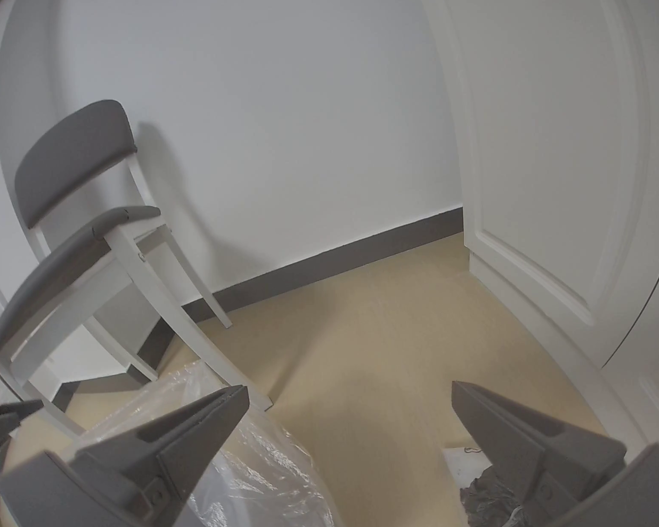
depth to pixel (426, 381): 34.0 cm
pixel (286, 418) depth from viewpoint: 36.7 cm
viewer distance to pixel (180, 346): 68.7 cm
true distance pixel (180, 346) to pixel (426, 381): 79.8 cm
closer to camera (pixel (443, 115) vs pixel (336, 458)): pixel (336, 458)
